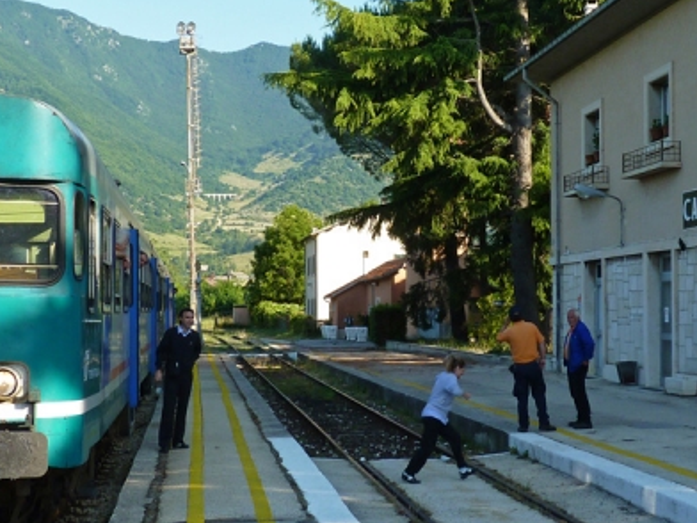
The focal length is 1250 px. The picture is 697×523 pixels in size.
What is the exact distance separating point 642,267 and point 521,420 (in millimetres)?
8589

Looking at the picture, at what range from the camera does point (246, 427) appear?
17.6 m

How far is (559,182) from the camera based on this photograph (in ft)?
90.6

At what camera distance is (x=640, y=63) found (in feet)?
75.3

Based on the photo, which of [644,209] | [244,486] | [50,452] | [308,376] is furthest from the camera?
[308,376]

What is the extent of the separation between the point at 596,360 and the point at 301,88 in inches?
429

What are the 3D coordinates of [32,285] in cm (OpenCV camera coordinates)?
(-194, 15, 765)

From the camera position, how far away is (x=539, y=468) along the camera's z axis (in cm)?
1298

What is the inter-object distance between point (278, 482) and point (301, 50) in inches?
960

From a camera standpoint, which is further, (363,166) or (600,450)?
(363,166)

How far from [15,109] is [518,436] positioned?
8.38 metres

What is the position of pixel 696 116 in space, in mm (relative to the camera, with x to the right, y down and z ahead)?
(5710, -2383, 20434)

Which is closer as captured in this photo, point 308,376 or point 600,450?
point 600,450

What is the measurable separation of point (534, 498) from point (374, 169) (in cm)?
2906

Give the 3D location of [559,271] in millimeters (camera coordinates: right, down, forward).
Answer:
(4715, 214, 27911)

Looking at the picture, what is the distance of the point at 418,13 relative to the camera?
3197 cm

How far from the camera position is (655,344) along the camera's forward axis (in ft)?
72.8

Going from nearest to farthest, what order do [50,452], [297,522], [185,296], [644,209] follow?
[50,452], [297,522], [644,209], [185,296]

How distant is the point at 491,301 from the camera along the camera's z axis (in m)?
38.9

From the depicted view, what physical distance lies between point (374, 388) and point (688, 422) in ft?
32.6

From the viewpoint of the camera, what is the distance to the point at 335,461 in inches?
552

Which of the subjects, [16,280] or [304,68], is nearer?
[16,280]

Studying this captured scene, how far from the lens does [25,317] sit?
7.55 m
